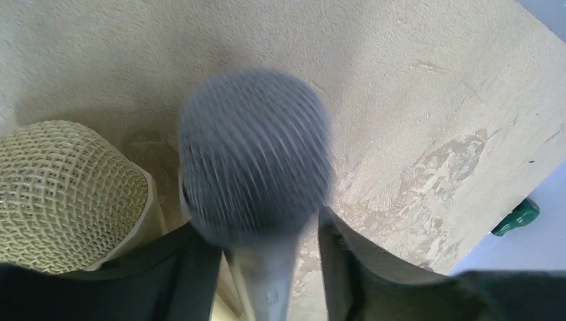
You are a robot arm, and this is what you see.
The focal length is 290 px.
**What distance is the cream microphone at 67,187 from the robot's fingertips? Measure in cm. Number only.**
8.9

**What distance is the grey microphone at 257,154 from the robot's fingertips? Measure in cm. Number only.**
5.4

